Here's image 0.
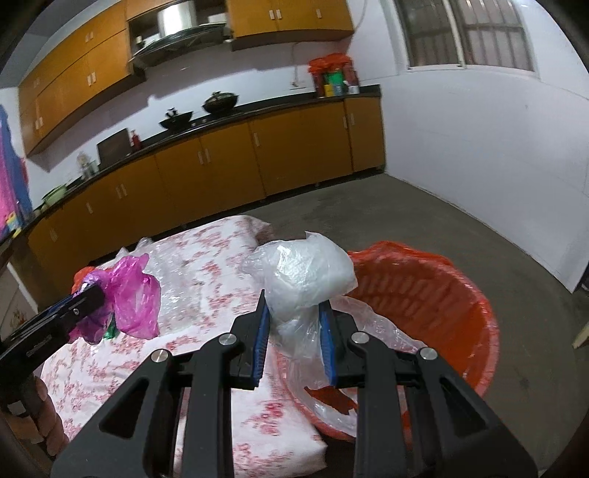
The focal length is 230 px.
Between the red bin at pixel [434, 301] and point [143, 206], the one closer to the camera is the red bin at pixel [434, 301].
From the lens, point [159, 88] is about one hundred fifty-one centimetres away.
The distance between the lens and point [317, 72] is one hundred seventy-seven centimetres.
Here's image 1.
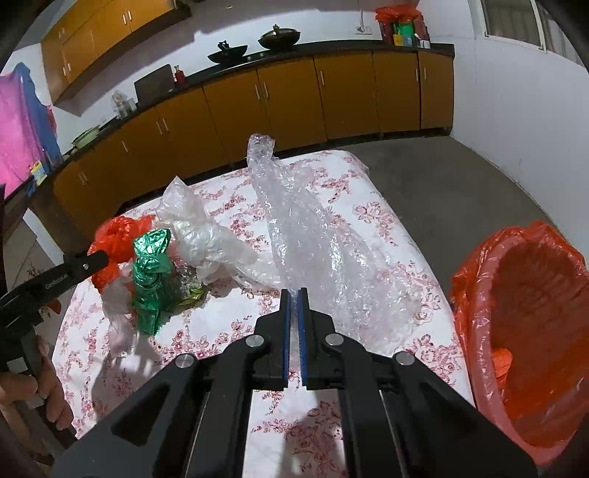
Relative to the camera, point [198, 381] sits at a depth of six centimetres.
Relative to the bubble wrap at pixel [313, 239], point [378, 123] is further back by one hundred thirty-two centimetres.
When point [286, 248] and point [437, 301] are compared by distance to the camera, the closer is point [286, 248].
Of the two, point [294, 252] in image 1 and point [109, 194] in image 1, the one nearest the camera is point [294, 252] in image 1.
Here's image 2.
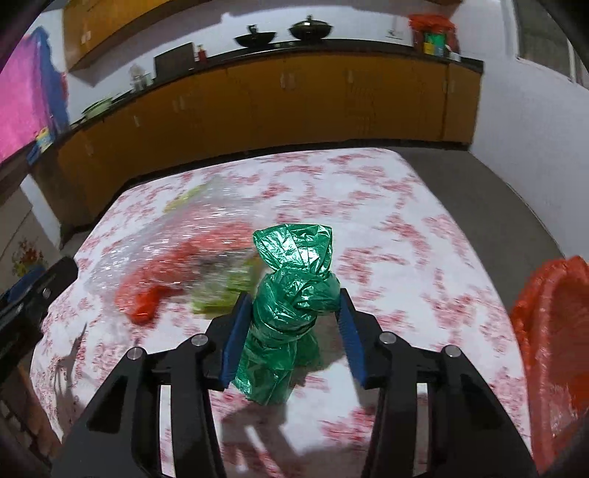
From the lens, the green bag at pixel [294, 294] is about ten centimetres away.
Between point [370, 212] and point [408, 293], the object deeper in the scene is point [370, 212].
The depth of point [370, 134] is one hundred forty-five centimetres.
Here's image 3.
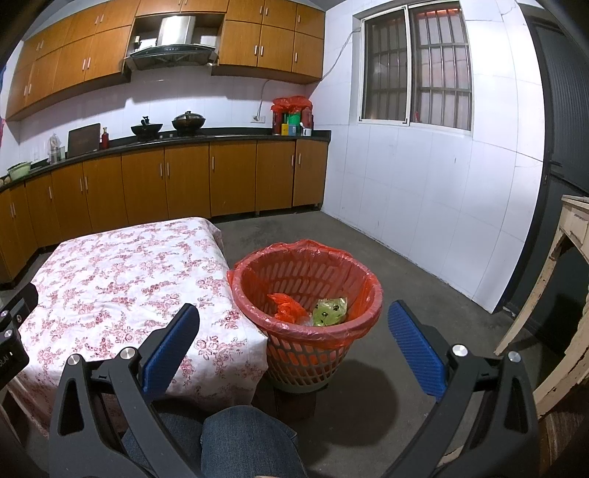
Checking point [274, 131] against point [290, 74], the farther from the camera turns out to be point [274, 131].
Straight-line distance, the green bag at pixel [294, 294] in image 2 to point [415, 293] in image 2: eleven centimetres.
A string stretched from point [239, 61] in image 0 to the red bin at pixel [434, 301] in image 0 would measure two hundred thirty-five centimetres.
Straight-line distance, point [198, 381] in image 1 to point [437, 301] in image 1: nineteen centimetres.
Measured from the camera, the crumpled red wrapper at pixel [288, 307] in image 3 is forty-three centimetres away.
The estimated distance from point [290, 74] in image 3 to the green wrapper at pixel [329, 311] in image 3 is two hundred thirty-six centimetres.
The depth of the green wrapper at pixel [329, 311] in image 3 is fifty centimetres.
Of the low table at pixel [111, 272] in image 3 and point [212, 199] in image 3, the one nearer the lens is the low table at pixel [111, 272] in image 3.
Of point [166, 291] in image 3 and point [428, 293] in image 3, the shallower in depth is point [166, 291] in image 3.
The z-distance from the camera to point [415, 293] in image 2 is sixteen centimetres.
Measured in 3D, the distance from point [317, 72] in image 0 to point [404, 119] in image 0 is ninety-seven centimetres.
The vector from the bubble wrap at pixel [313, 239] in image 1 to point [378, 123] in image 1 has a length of one hundred seventy centimetres.
